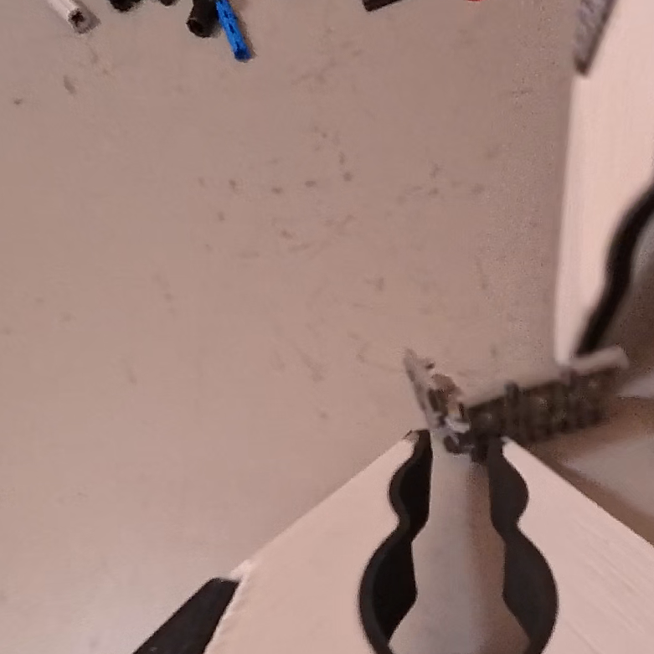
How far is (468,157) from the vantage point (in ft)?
0.712

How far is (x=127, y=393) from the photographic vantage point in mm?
205

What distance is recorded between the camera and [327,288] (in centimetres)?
20.6

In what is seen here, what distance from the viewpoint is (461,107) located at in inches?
8.96

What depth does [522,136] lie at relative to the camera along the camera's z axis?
21.6 centimetres
